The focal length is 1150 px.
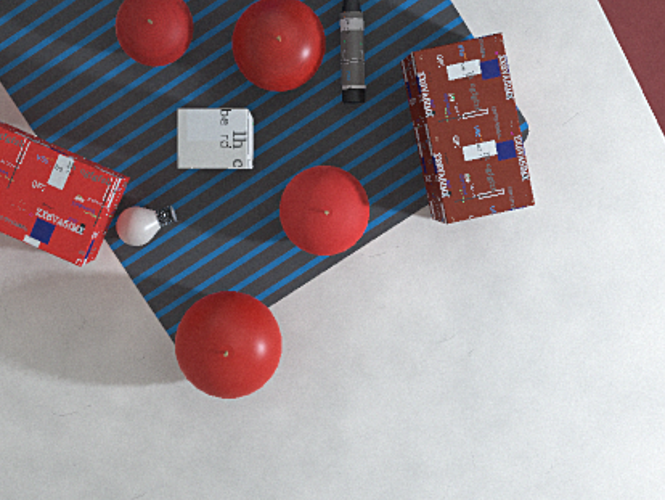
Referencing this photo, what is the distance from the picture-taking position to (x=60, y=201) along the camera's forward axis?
2.751 feet

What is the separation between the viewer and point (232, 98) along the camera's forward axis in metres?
0.911

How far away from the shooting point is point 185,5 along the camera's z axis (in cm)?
86.9

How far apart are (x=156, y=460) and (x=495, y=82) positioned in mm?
403

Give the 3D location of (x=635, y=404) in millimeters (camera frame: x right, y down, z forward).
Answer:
(246, 126, 945)

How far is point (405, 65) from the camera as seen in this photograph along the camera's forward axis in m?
0.887

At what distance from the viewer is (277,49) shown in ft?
2.772

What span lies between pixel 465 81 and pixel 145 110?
0.255 meters

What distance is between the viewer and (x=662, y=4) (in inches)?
72.74

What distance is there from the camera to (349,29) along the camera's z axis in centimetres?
89.4

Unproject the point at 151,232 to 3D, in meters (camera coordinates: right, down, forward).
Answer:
(-0.142, -0.014, 0.892)

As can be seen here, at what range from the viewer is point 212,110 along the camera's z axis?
2.399ft

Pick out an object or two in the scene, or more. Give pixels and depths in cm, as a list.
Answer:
- box (214,139): 73.3 cm
